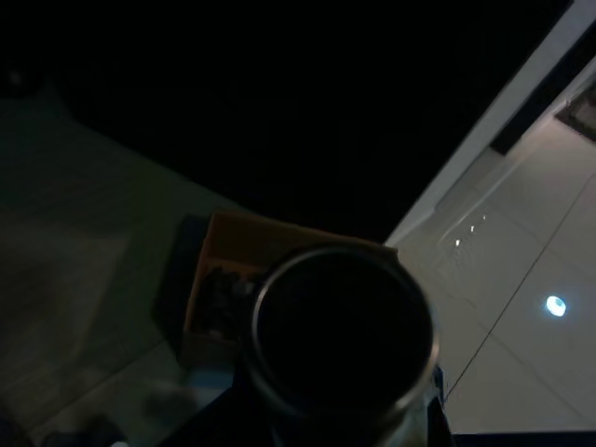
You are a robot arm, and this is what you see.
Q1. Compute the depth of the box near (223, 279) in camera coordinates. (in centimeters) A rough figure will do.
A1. ~81 cm

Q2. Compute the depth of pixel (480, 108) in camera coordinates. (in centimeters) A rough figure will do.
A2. ~55 cm

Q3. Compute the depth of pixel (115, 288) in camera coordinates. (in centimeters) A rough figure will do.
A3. ~78 cm

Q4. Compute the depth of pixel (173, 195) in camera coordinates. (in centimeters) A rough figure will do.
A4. ~96 cm

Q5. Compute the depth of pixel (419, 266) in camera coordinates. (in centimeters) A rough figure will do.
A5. ~103 cm

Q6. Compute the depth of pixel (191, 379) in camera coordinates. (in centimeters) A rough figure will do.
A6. ~73 cm

